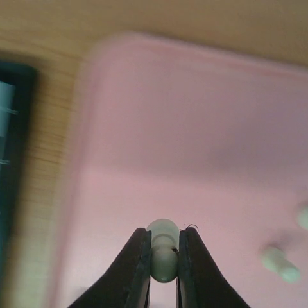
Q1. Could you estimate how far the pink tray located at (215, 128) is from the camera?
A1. 0.172 m.

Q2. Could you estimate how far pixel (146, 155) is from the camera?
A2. 0.172 m.

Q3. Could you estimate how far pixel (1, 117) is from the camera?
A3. 0.157 m.

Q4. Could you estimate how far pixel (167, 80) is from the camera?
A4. 0.171 m.

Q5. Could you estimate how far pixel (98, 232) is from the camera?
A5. 0.172 m.

